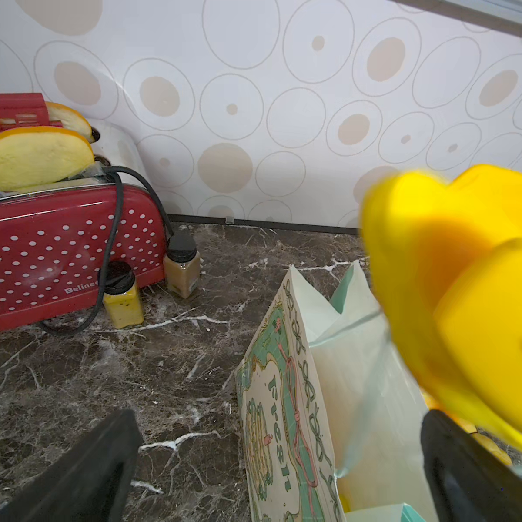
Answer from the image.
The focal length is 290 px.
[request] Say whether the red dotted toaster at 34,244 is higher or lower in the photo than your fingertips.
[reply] Higher.
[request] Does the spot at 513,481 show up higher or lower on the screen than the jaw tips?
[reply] Lower.
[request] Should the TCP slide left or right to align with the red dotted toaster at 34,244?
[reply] Left.
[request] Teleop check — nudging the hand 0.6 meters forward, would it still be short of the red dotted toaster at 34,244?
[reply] No.
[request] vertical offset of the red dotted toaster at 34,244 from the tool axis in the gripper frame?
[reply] 0.046 meters down.
